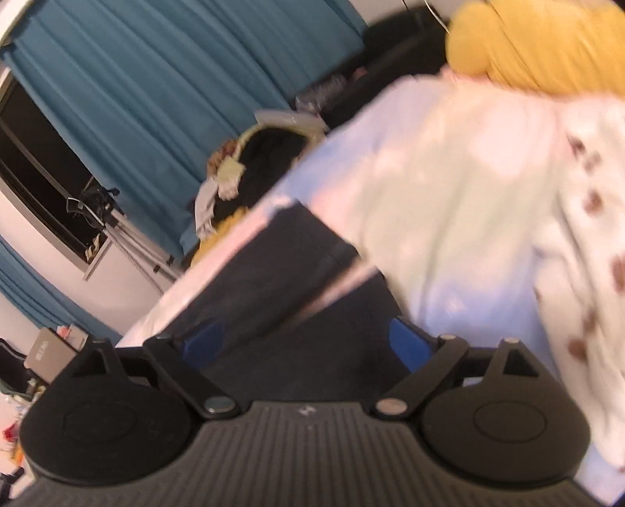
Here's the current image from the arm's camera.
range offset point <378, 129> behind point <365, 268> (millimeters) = 163
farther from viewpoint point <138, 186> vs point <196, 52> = point <138, 186>
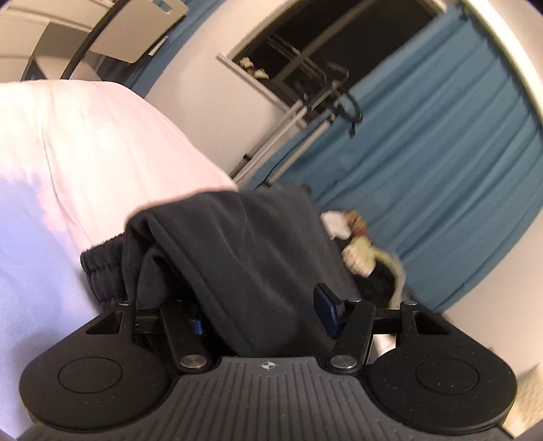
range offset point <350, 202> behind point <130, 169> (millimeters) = 1185
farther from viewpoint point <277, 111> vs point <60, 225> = point <277, 111>
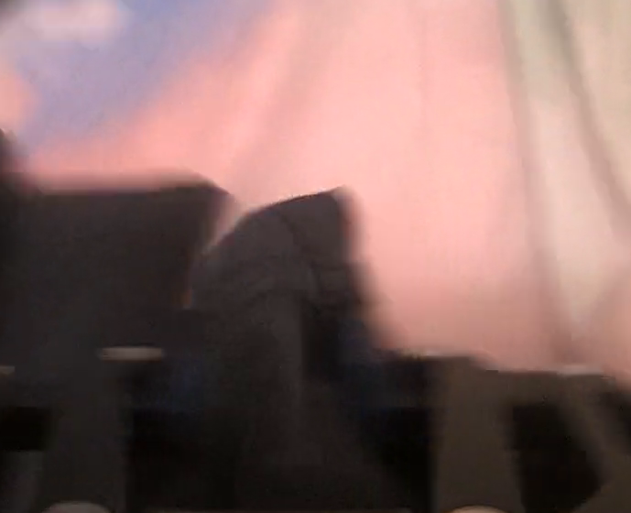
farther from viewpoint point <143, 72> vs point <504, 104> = point <143, 72>
